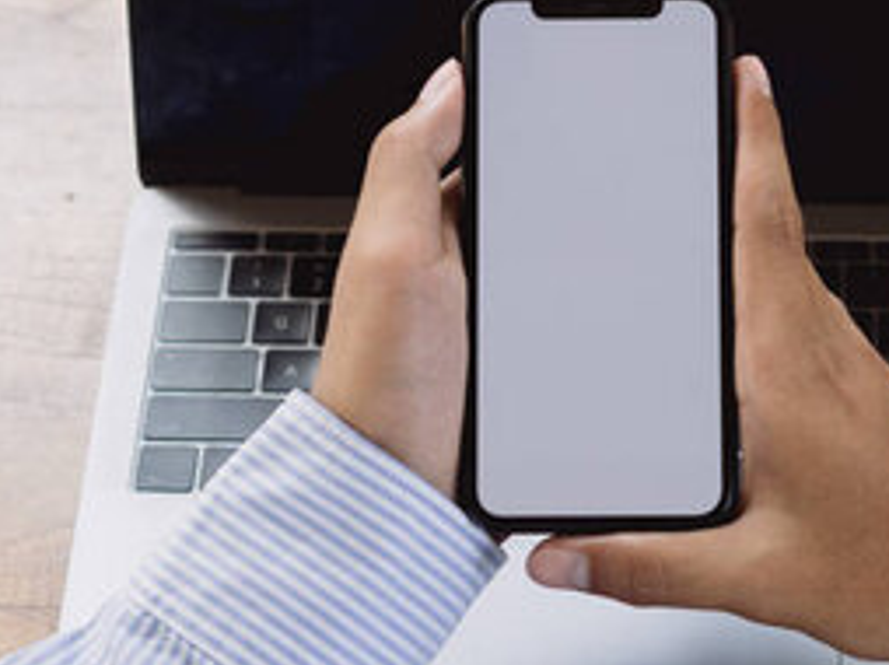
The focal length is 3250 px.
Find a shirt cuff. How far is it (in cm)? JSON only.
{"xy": [320, 572], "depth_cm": 84.7}
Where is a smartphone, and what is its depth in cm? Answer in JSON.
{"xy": [596, 257], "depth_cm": 88.4}
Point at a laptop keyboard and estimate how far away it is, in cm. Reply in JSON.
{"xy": [883, 285], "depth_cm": 97.2}
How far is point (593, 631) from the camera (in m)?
0.909
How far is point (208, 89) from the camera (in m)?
0.996
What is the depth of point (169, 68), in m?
0.995
